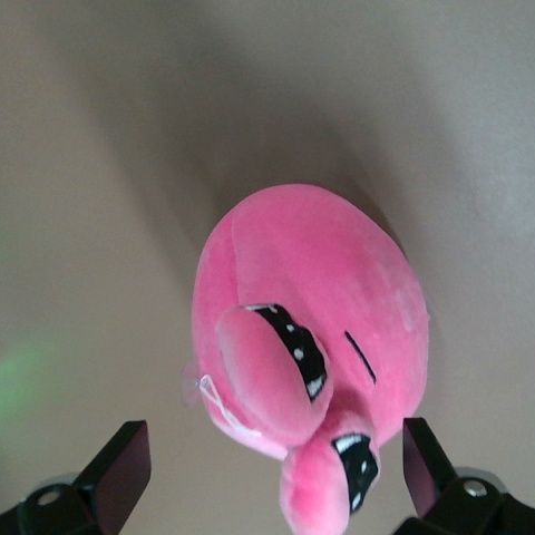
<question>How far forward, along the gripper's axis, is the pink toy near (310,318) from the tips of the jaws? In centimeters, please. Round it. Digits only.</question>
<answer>6</answer>
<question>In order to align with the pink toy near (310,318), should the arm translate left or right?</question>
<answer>right</answer>
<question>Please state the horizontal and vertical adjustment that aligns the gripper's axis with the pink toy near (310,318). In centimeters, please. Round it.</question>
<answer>right 1 and up 3</answer>
